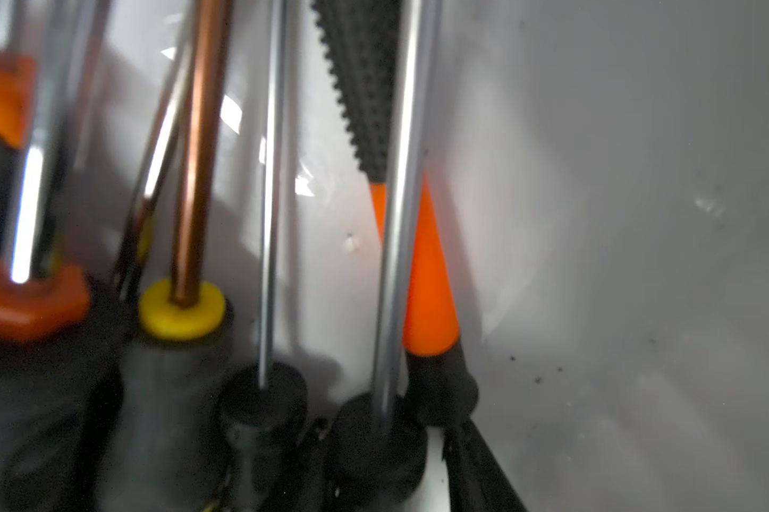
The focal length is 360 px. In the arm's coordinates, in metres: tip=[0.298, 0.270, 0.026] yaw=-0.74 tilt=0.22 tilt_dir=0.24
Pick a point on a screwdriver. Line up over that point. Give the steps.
Screwdriver: pixel (2, 334)
Going straight down, the gripper lands at: (390, 443)
Offset right in the picture ≈ -0.056 m
Offset up in the picture ≈ 0.050 m
Picture right, in the arm's axes = (cos(yaw), sin(yaw)) = (cos(-0.74), sin(-0.74)) = (0.738, -0.674)
Picture up, in the arm's axes = (-sin(yaw), cos(yaw)) = (0.674, 0.738)
Move = offset right × picture right + offset up × picture up = -0.056 × (0.738, -0.674) + 0.050 × (0.674, 0.738) = (-0.008, 0.075) m
Target = tip + move = (0.298, 0.270) + (-0.008, 0.075) = (0.290, 0.345) m
Distance to move = √((-0.008)² + 0.075²) = 0.075 m
Already lined up (within 0.02 m)? 0.075 ≥ 0.02, so no
